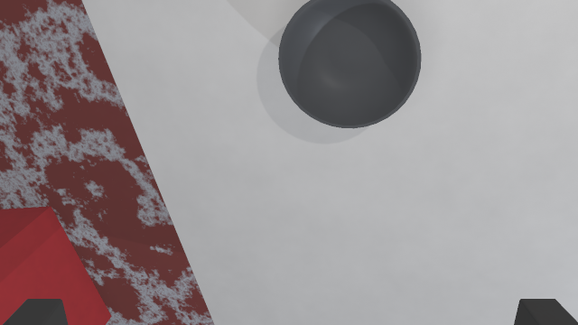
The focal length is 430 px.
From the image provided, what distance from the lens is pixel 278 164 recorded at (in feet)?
1.624

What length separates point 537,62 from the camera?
1.253 feet

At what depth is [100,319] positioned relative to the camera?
2211 millimetres

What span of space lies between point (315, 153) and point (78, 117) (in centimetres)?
149.4

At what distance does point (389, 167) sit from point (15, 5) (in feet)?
5.216

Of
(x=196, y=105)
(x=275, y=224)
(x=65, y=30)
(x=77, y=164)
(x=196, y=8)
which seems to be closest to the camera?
(x=196, y=8)

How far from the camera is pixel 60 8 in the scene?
147.9 centimetres

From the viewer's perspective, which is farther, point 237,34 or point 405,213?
point 405,213

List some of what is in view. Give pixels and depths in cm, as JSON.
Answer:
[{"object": "bowl", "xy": [349, 60], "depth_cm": 41.4}]

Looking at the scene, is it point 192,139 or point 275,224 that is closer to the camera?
point 192,139

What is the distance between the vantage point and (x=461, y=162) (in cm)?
44.4

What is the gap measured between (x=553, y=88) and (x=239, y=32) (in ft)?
0.969

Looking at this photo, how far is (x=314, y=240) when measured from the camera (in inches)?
21.18

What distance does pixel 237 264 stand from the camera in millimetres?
589

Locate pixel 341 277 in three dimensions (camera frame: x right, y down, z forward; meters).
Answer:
(0.068, 0.148, 0.558)

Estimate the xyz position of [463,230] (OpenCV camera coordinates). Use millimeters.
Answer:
(195, 76, 483)

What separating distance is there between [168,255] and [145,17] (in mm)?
1669

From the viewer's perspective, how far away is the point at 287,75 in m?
0.397
